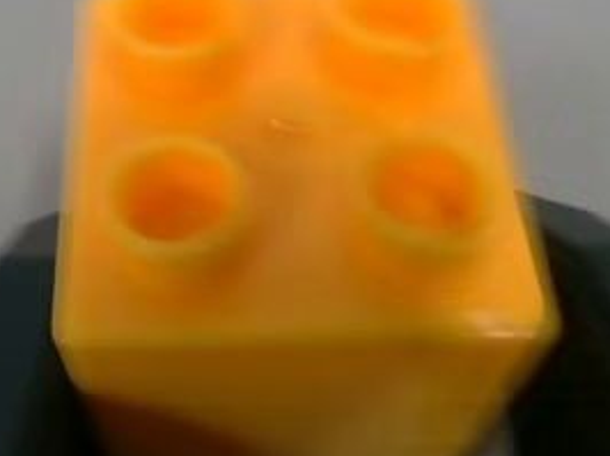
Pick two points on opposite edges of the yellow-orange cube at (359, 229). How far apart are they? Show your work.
True span: about 3.6 cm
Edges: (60, 239), (529, 224)
Apparent span = sqrt((529 - 60)^2 + (239 - 224)^2) = 469 px
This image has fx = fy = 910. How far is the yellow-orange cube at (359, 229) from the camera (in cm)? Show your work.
Distance from the camera = focal length * true span / apparent span = 910 * 3.6 / 469 = 7.0 cm
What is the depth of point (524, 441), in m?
0.083
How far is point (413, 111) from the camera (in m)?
0.074
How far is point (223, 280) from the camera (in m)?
0.066
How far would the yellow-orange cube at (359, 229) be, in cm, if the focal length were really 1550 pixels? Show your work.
Distance from the camera = focal length * true span / apparent span = 1550 * 3.6 / 469 = 11.9 cm
